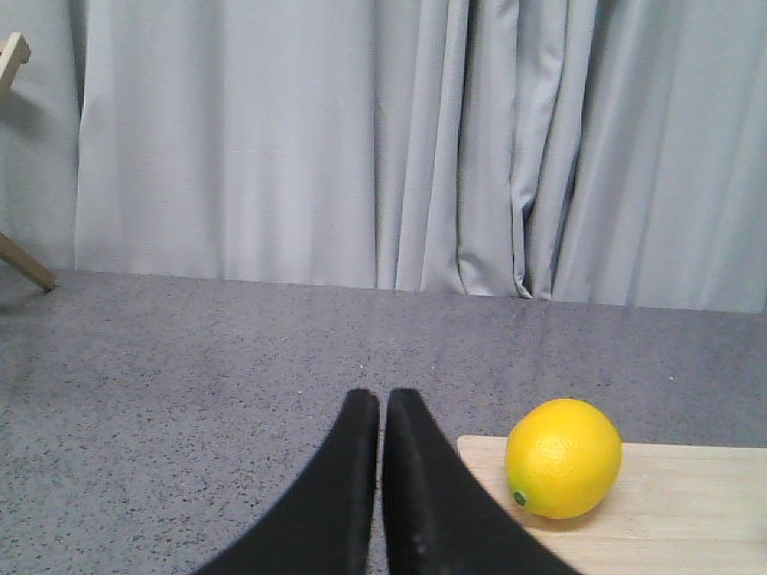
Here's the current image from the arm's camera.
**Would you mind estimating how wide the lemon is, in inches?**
~2.8 in

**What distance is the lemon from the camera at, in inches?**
~14.4 in

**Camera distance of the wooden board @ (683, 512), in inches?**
~15.8 in

